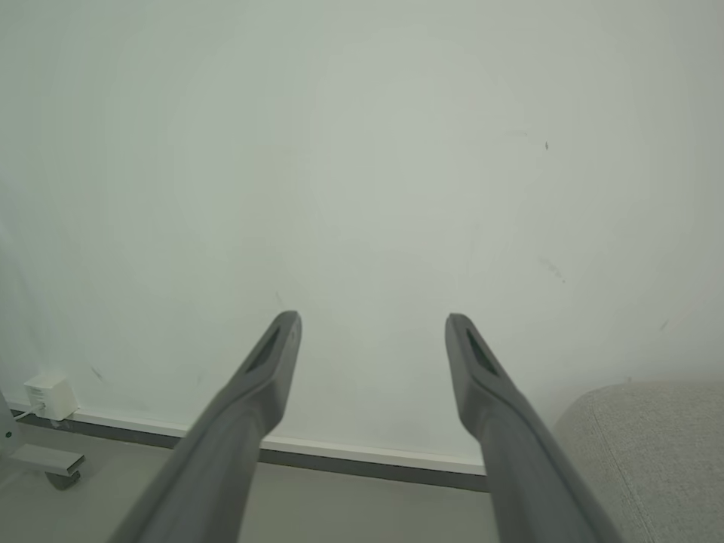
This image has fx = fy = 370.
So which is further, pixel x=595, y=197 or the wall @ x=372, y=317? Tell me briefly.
The wall @ x=372, y=317 is deeper.
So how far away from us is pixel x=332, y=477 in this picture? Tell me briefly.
27.4 inches, roughly.
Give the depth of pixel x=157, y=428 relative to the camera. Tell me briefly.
Depth: 30.9 inches.
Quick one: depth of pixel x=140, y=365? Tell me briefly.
It's about 29.2 inches away.
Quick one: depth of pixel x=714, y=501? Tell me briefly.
That's 10.0 inches.
